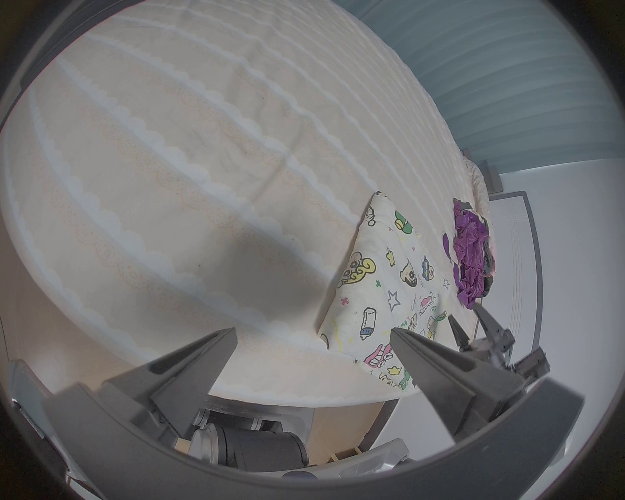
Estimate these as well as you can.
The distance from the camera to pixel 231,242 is 134 mm.
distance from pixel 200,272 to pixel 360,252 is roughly 151 mm
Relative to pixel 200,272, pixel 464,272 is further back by 379 mm.
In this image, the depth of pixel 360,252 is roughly 176 mm.
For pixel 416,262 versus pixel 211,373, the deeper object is pixel 416,262.
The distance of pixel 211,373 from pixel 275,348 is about 92 mm.
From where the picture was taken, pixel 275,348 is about 147 mm away.
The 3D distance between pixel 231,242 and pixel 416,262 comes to 255 mm.
